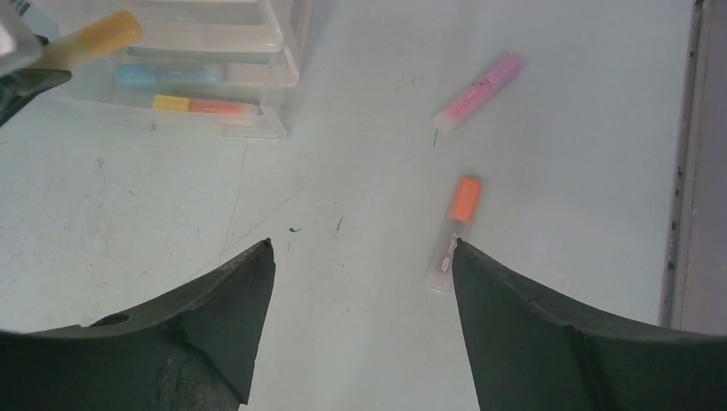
Input: Hauling the orange cap at (463, 209) over to the blue marker at (135, 74), which side of the orange cap at (463, 209) is the leading side, right or left?
A) left B) right
Output: A
Input: If the yellow cap at (110, 33) were pushed a little toward the left edge of the frame, would it get farther from the centre?
A) no B) yes
Output: B
Input: In a frame centered on the blue marker at (135, 74) with image x pointing right, is the x coordinate of the orange cap at (463, 209) negative or positive?
A) negative B) positive
Output: B
Input: If I draw an arrow from the gripper to the pink marker at (480, 92), does it point left or right?
A) right B) left
Output: A
